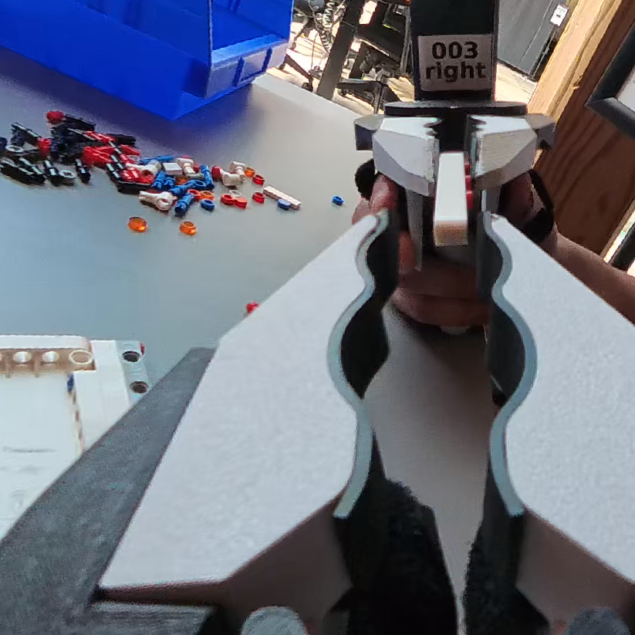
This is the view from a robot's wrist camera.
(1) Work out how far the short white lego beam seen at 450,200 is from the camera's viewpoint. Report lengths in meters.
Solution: ~0.162 meters.
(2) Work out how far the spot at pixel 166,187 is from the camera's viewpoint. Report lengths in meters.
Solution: ~0.368 meters.
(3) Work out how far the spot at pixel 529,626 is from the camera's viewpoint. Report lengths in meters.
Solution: ~0.185 meters.
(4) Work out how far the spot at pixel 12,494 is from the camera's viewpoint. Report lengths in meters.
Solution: ~0.194 meters.
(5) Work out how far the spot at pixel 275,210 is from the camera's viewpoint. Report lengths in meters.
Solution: ~0.399 meters.
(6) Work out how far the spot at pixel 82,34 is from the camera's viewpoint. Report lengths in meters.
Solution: ~0.440 meters.
